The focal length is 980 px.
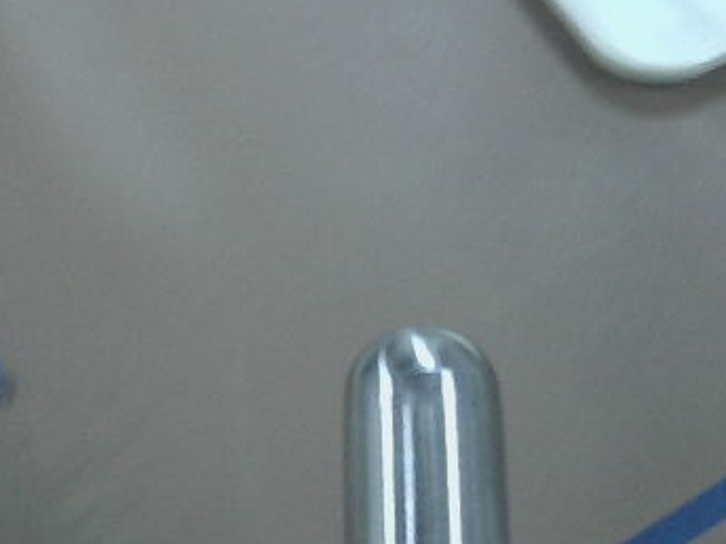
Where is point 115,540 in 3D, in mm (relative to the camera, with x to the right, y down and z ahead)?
(-79, 85, 315)

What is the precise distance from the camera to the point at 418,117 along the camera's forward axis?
0.392m

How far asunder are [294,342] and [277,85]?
0.119m

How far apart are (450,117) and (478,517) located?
0.273m

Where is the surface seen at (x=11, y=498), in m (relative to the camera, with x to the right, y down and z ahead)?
(-0.115, 0.074, 0.324)

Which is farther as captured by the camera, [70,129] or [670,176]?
[70,129]

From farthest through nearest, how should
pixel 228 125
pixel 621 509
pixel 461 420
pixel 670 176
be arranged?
pixel 228 125 > pixel 670 176 > pixel 621 509 > pixel 461 420

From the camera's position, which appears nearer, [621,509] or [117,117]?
[621,509]

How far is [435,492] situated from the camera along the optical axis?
137 mm

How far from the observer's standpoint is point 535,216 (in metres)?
0.365

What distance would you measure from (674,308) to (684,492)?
6.4 centimetres

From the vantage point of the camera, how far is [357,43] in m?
0.414

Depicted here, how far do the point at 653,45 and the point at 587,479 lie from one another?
0.183 meters

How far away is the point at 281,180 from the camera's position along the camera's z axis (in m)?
0.381

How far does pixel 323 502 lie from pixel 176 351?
0.252 ft

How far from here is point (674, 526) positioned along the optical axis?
305mm

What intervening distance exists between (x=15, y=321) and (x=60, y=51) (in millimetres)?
131

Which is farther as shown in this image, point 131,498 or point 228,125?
point 228,125

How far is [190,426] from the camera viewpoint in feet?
1.092

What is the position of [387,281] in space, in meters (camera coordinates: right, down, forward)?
(0.009, 0.003, 0.356)

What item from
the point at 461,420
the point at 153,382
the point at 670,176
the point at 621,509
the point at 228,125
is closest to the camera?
the point at 461,420

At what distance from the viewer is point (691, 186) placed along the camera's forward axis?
14.40 inches

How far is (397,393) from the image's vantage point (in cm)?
14.4
